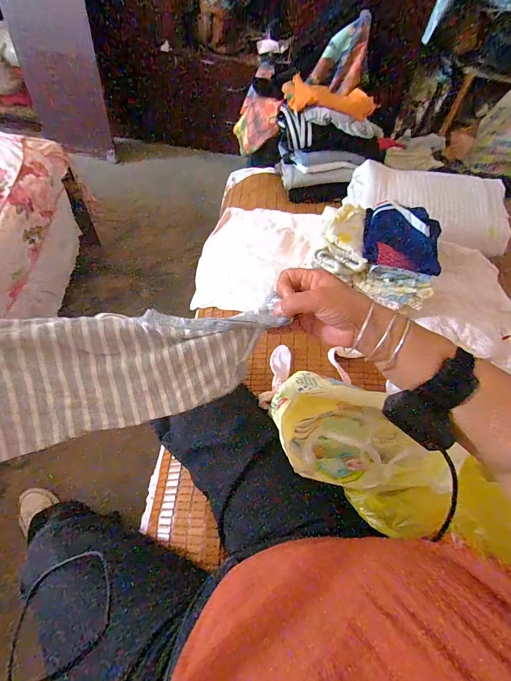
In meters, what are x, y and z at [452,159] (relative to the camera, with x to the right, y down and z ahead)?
(1.025, -0.945, 1.693)

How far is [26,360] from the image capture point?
0.334 metres

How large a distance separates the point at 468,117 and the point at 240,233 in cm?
152.6

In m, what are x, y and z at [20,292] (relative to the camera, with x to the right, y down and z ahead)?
(-0.825, -0.167, 1.143)

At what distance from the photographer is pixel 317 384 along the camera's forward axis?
1.803ft

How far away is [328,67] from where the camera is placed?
1074 mm

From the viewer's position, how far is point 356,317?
34.3cm

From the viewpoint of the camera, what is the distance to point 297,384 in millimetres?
547

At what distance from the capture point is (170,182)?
1599 millimetres

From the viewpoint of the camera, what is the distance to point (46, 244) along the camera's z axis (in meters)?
1.285

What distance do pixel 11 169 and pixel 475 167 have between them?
1868 millimetres

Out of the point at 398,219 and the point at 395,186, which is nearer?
the point at 398,219

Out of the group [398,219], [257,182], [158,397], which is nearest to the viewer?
[158,397]

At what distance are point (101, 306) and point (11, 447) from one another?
1.412 meters

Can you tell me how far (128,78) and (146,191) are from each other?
450mm

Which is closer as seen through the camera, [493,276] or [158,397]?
[158,397]

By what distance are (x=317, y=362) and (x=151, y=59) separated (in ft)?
5.103

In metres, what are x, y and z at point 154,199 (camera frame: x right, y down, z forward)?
(-0.497, -0.693, 1.598)

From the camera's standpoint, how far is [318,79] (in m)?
1.095

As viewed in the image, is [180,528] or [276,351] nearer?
[180,528]

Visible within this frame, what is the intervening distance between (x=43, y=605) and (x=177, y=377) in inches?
9.64

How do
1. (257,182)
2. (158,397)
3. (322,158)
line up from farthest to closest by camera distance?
(257,182) → (322,158) → (158,397)

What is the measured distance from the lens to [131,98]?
1484mm
